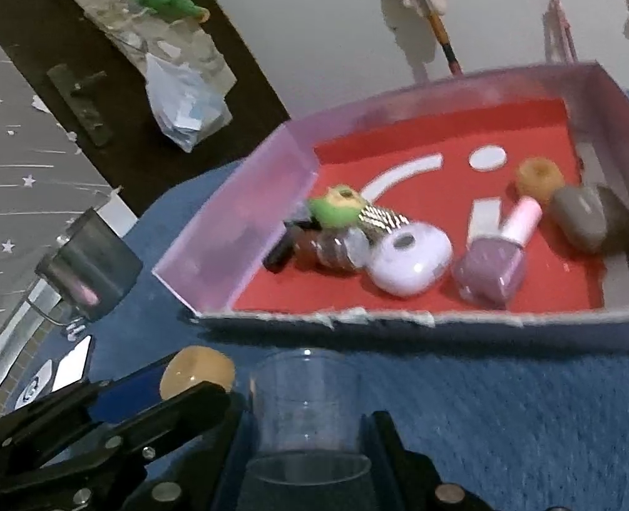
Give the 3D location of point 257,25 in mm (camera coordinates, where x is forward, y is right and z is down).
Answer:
(1222, -197, -855)

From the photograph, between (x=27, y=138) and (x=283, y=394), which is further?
(x=27, y=138)

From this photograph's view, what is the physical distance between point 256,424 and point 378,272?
0.136 m

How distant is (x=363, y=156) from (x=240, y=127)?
0.973 metres

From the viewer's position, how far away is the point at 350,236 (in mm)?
255

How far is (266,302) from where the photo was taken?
0.927 ft

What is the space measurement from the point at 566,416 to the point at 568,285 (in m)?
0.074

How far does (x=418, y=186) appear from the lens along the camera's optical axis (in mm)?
309

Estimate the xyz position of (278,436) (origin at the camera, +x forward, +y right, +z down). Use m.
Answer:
(0.095, -0.010, 0.048)

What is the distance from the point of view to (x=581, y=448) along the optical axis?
0.113 metres

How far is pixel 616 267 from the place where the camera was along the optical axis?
163 millimetres

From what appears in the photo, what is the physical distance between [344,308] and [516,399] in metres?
0.122

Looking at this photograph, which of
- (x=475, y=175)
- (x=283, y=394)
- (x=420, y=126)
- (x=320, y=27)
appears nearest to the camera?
(x=283, y=394)

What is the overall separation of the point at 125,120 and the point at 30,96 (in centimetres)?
28.8

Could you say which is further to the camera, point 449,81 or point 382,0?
point 382,0

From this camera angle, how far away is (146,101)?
36.44 inches

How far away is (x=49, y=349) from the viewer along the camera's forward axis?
47.2 cm

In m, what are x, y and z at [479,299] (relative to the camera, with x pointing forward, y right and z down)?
(0.191, 0.088, 0.021)

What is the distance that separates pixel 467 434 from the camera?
145 millimetres

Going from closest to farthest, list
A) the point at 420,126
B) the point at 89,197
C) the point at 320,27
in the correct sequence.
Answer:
the point at 420,126 < the point at 89,197 < the point at 320,27

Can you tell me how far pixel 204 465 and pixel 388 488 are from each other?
0.146ft

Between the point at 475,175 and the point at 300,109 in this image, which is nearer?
the point at 475,175

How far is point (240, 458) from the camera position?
0.292 feet
